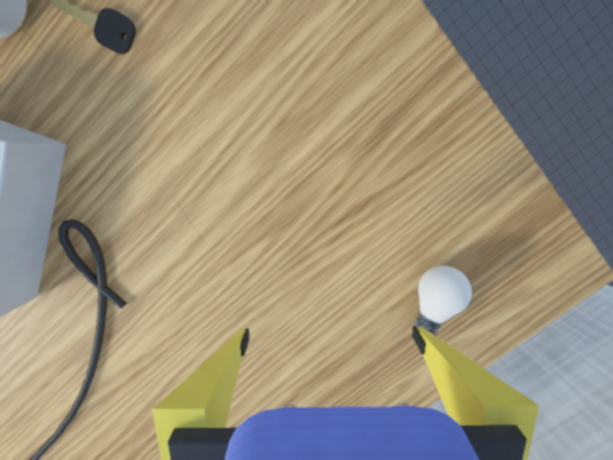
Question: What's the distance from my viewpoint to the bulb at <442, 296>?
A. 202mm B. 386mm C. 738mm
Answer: A

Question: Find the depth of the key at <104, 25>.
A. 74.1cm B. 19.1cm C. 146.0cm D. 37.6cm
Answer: B

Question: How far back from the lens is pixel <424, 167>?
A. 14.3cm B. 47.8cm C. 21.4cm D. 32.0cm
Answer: C

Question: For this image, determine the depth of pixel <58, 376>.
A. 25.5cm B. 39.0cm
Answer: A

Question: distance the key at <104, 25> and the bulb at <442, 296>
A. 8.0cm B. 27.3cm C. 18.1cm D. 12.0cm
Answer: B

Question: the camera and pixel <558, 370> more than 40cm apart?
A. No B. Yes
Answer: A

